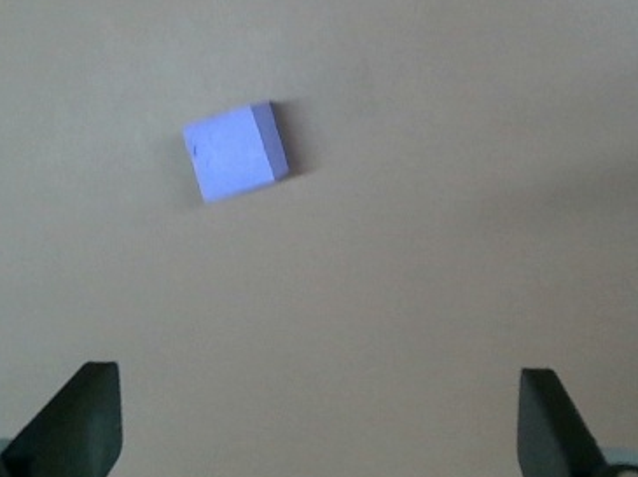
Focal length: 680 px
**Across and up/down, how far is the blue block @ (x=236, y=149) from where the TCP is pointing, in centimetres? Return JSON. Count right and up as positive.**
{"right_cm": -8.8, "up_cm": 2.9}

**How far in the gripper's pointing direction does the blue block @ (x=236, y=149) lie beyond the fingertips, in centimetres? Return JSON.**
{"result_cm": 36.0}

